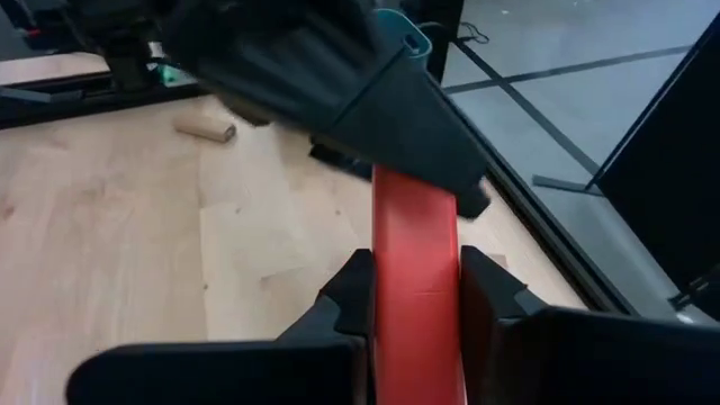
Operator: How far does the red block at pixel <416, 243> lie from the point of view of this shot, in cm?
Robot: 9.9 cm.
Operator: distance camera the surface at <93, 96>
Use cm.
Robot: 46.5 cm.
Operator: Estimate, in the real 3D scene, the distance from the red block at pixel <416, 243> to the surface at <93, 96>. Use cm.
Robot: 53.5 cm.
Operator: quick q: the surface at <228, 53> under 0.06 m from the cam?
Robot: No.
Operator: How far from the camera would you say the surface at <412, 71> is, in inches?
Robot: 3.6 in.
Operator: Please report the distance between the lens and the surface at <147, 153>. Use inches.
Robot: 16.6 in.
